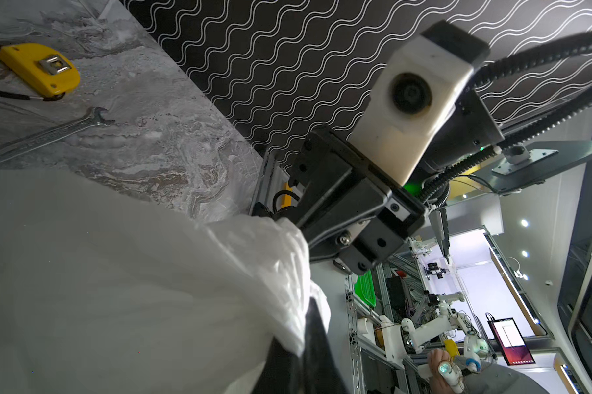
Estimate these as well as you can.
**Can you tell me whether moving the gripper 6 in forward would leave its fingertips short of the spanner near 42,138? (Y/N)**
Y

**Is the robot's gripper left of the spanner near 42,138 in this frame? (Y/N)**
N

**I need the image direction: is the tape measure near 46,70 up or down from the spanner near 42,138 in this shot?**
up

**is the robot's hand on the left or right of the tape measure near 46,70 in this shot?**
right

